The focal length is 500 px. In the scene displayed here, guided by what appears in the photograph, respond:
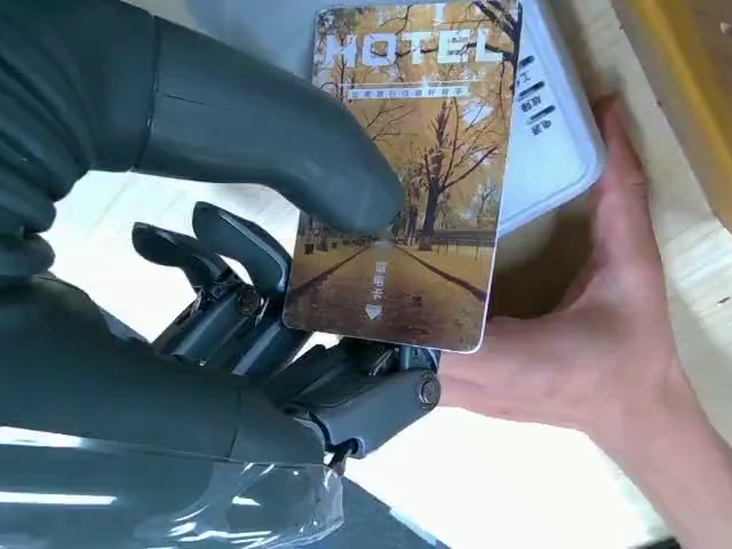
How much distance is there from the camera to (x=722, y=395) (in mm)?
250

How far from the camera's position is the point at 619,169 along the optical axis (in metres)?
0.177

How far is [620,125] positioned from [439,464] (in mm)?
197

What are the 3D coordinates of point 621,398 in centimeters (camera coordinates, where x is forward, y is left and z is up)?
(18.3, -9.8, -4.8)

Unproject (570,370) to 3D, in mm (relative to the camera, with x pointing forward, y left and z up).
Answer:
(179, -76, -36)

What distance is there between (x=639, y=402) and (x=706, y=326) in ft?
0.250

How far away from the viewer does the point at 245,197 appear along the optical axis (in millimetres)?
213

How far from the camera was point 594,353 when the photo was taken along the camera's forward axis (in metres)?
0.179

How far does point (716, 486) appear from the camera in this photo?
184 millimetres

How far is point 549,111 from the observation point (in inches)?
6.22

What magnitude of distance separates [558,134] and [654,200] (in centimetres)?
6.5

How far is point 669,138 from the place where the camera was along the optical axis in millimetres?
180

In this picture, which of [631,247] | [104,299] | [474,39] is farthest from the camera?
[104,299]

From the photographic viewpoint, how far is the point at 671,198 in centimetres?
19.3

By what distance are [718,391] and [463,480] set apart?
0.146 meters

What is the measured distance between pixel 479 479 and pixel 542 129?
206mm

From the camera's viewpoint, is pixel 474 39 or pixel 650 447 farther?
pixel 650 447

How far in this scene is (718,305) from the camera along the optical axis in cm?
22.0

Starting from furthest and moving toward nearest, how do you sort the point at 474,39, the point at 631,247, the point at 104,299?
the point at 104,299 → the point at 631,247 → the point at 474,39

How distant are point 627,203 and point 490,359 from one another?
0.254 ft

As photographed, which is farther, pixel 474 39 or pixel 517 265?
pixel 517 265

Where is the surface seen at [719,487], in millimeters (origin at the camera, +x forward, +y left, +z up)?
(184, -139, -84)

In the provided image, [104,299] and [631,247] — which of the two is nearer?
[631,247]
